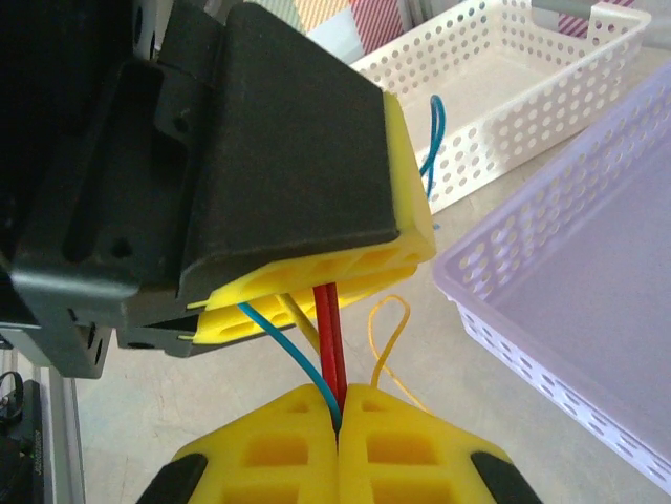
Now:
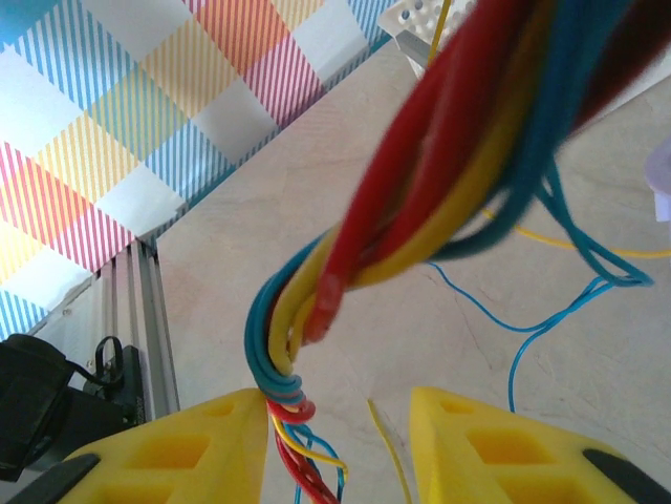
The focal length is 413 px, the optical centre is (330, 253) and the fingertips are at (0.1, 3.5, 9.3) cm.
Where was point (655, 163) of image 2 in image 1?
[439, 266]
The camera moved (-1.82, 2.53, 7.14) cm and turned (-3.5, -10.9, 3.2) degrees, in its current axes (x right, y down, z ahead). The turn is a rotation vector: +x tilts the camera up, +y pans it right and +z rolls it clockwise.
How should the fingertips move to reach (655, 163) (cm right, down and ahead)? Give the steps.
In image 1: (439, 266)
Lens distortion: small
With the camera's turn undone = (439, 266) rotated by (3.5, 10.9, -3.2) degrees = (529, 232)
Disparity in x = 529 - 655 = -126 px
Pixels from centre = 529 - 330 = 199 px
Depth = (focal length * move right - pixels from centre * move ahead) / disparity = (413 * (-1.82) - 199 * 7.14) / (-126) = (-751.66 - 1420.86) / (-126) = -2172.52 / (-126) = 17.2 cm
Right of the camera: about 13.7 cm
Down from the camera: about -3.8 cm
Offset = (right, down, depth) - fingertips = (13.7, -3.8, 17.2) - (0.1, 3.5, 9.3) = (13.6, -7.3, 7.9) cm
Is that point where the fingertips would close? no
